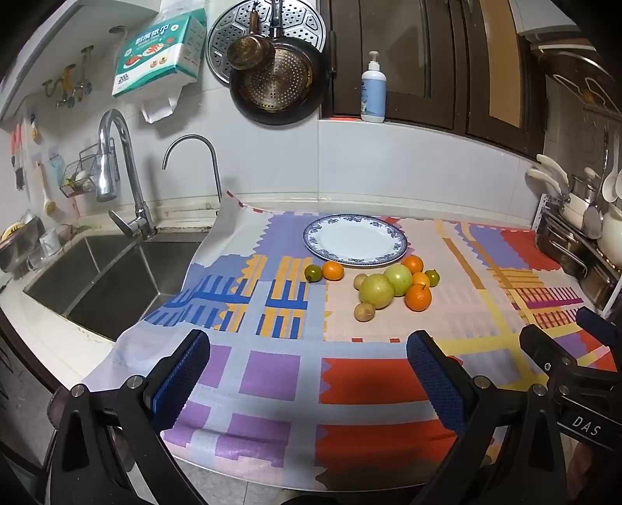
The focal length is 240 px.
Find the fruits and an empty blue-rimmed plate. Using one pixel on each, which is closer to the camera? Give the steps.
Fruits: pixel (389, 286), depth ≈ 31.6 cm
Empty blue-rimmed plate: pixel (397, 233), depth ≈ 50.4 cm
Comparison: 31.6 < 50.4
Answer: fruits
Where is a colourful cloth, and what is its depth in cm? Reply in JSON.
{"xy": [271, 372], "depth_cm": 25.1}
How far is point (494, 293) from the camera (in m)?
0.344
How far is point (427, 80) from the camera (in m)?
0.437
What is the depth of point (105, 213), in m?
0.654
